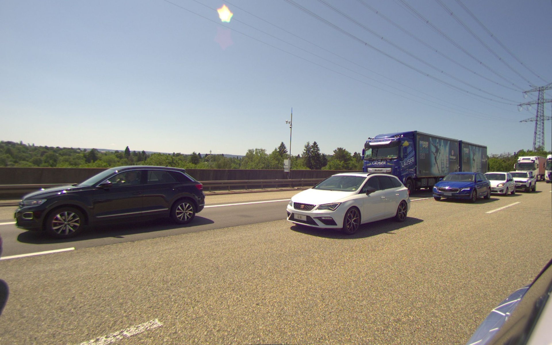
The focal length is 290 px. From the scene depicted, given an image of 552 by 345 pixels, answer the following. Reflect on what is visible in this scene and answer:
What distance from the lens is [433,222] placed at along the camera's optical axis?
328 inches

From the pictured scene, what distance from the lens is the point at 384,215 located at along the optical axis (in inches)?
302

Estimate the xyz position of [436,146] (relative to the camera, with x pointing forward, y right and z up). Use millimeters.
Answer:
(19810, 11394, 1520)

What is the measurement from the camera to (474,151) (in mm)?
25243

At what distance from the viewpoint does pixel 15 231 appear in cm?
660

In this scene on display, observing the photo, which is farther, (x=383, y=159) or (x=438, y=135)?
(x=438, y=135)

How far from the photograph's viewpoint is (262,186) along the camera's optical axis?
20.5 m

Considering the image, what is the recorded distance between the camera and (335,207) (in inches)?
256

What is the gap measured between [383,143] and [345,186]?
1011cm

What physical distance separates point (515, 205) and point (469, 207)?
268 cm

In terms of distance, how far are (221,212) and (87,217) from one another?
4101 millimetres

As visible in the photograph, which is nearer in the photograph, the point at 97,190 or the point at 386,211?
the point at 97,190

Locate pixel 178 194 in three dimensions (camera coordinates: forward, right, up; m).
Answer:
(7.58, -2.48, -0.65)

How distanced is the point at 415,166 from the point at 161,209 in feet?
51.6

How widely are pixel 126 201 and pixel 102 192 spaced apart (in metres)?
0.57

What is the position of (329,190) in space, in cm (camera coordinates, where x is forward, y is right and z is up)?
(725, 146, -52)

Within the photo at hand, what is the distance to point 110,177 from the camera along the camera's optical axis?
6645mm

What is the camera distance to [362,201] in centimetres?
694

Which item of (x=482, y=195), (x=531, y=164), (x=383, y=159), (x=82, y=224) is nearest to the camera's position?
(x=82, y=224)

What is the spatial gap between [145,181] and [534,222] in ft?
37.5

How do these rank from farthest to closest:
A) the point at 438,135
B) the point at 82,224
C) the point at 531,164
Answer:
1. the point at 531,164
2. the point at 438,135
3. the point at 82,224

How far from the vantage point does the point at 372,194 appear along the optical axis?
7.24 meters

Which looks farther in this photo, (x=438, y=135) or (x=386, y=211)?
(x=438, y=135)
